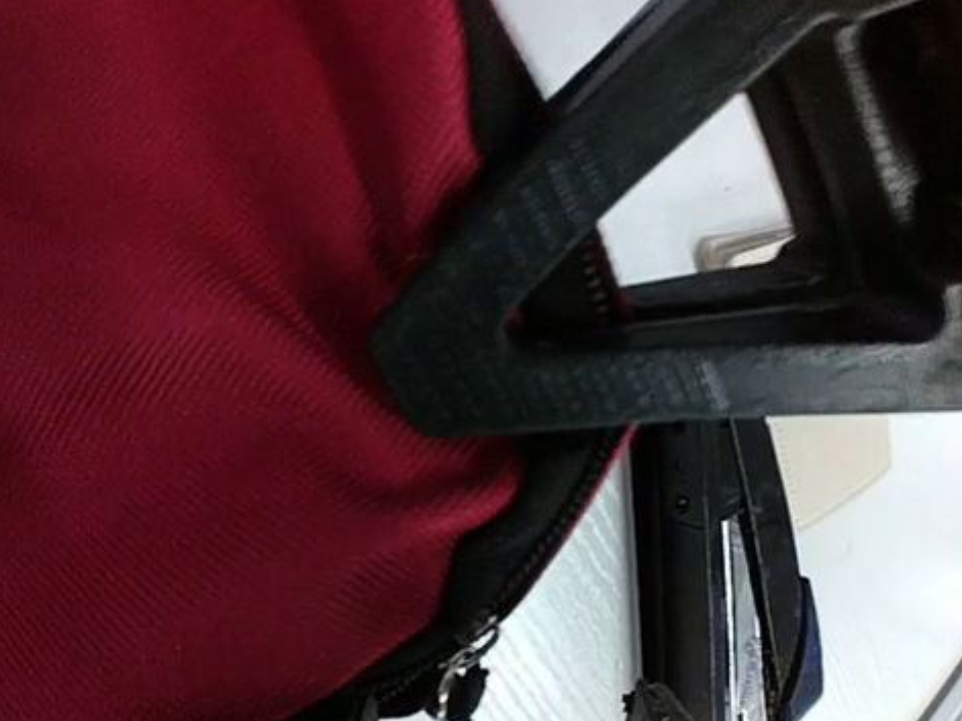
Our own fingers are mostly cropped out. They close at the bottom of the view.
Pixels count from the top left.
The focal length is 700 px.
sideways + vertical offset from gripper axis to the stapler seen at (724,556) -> The gripper should go 6.9 centimeters to the right and 6.3 centimeters down.
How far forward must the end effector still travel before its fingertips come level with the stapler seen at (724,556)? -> Roughly 10.4 centimeters ahead of the tips.
